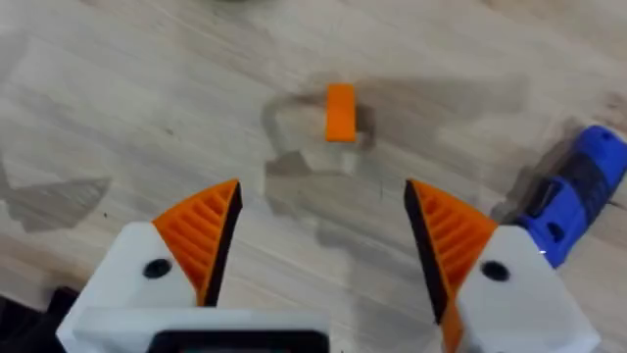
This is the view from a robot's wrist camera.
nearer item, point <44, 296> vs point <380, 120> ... point <380, 120>
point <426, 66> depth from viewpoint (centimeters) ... 30.6
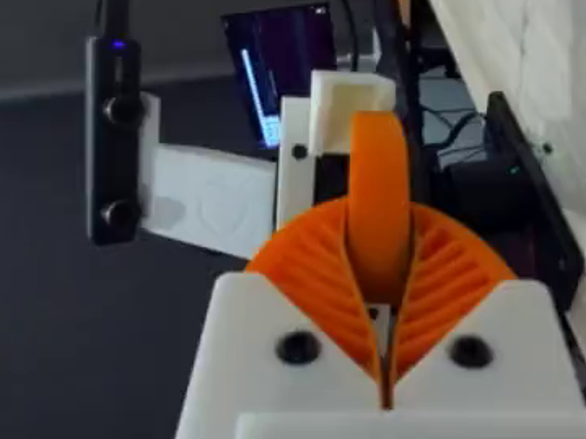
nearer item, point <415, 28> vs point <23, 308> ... point <415, 28>
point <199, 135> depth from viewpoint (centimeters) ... 355.9
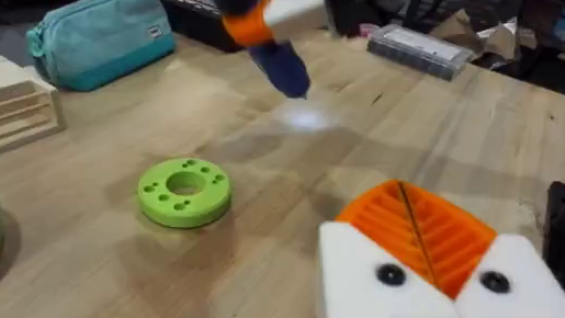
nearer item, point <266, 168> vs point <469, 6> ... point <266, 168>
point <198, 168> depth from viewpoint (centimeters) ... 41.7
